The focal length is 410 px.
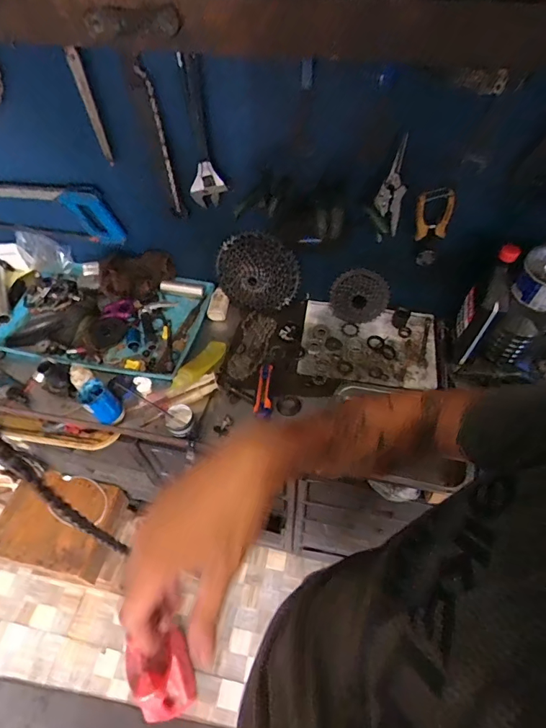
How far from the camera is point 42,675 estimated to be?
133.6 centimetres

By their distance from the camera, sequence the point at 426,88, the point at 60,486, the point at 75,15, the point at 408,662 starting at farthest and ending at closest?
1. the point at 60,486
2. the point at 426,88
3. the point at 75,15
4. the point at 408,662

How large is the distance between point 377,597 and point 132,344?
2.602ft

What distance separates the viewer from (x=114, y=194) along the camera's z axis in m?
0.865

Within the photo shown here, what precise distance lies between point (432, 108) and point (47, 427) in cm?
97.2

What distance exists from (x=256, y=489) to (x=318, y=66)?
51.2cm

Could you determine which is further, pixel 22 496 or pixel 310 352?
pixel 22 496

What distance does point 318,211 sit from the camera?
2.515ft

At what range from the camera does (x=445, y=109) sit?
0.577m

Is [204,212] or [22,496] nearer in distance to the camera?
[204,212]

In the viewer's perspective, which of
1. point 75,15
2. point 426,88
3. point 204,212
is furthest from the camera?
point 204,212

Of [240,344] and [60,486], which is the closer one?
[240,344]

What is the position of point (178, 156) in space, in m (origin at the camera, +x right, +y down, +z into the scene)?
(-0.178, -0.391, 0.771)

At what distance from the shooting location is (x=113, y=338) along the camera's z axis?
3.079ft

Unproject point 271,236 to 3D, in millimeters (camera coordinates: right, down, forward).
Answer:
(-2, -269, 867)

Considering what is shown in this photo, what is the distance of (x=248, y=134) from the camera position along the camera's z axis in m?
0.654

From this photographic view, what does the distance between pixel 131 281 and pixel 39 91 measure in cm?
40.6

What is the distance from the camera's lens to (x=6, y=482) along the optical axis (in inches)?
63.31

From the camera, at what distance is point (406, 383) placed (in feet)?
2.866

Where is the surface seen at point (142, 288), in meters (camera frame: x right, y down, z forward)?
(-0.326, -0.188, 1.022)

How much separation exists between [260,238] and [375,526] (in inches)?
29.94

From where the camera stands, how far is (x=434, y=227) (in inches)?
30.25

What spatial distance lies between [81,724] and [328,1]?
184.5cm
